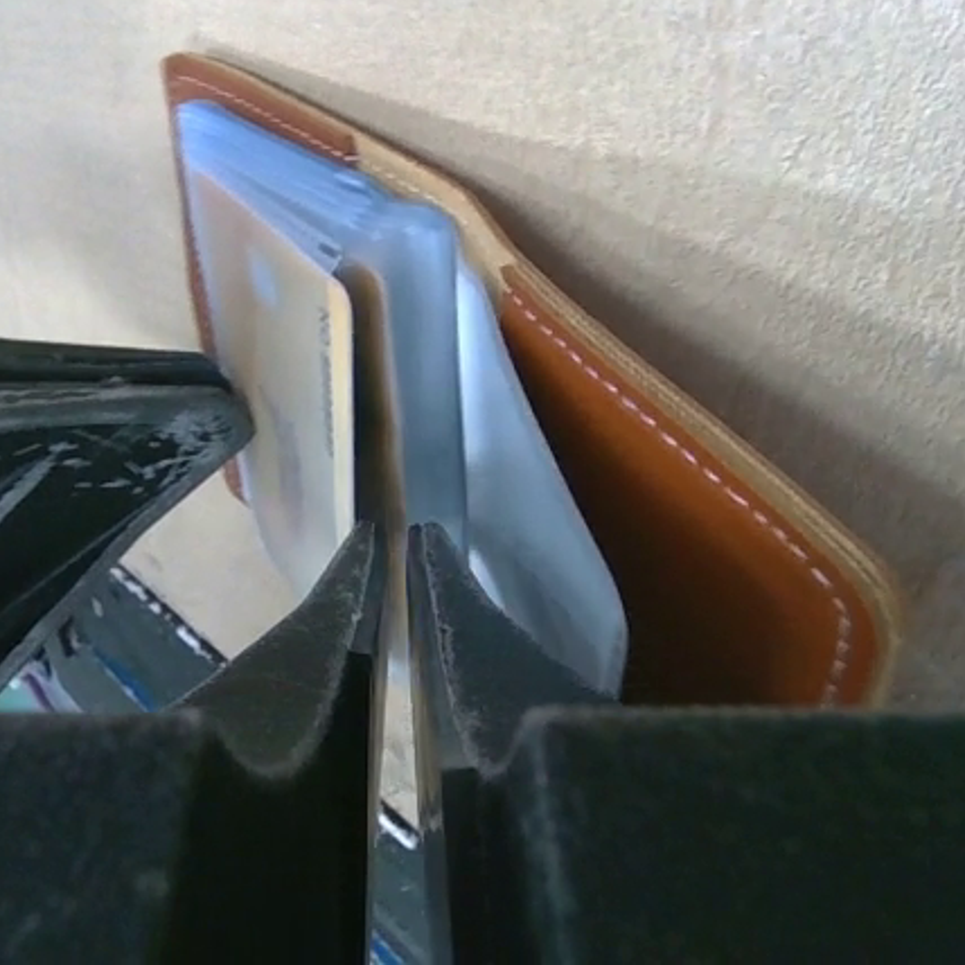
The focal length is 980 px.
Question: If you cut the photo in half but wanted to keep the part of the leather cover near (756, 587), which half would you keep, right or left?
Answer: right

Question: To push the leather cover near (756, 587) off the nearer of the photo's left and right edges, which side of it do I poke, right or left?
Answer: left

